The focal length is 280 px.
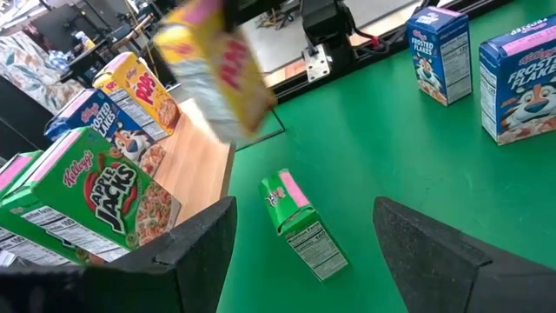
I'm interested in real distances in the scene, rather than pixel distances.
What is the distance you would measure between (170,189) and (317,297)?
0.22 metres

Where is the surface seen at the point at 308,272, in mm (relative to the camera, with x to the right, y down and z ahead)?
(35, 140, 348)

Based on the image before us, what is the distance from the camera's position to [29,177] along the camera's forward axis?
19.9cm

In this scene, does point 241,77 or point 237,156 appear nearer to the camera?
point 241,77

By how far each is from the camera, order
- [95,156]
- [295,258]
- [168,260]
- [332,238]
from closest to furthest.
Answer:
1. [168,260]
2. [95,156]
3. [332,238]
4. [295,258]

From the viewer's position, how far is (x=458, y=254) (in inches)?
2.48

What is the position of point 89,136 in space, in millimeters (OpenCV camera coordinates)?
(-161, -19, 235)

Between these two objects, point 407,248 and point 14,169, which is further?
point 14,169

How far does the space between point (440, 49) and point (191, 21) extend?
0.31 m

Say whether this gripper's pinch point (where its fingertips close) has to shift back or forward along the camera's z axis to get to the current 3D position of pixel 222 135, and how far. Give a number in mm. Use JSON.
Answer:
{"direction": "forward", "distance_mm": 144}

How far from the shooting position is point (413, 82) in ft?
1.61

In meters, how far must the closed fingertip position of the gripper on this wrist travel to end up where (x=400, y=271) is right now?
0.04

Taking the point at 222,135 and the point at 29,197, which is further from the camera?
the point at 222,135

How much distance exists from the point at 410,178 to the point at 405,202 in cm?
3.7

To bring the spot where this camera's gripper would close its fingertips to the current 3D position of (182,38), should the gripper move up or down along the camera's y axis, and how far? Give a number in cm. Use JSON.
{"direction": "up", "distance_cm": 10.5}

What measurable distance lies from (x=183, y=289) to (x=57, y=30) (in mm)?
4450

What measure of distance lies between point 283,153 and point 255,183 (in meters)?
0.08

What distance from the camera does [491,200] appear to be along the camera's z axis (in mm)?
302

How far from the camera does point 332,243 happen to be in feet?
0.95

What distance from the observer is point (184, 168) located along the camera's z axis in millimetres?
362

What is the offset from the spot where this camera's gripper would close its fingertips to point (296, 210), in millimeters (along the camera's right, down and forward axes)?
(5, 28, 146)

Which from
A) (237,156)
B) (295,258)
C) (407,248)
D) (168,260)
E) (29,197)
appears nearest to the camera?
(168,260)

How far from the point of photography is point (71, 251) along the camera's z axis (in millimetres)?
257

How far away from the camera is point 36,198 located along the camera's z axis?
19.1 cm

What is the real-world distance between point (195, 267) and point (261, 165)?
0.47 m

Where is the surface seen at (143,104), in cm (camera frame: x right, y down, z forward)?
(-20.1, -8.0, 41.1)

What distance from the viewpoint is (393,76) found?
529 millimetres
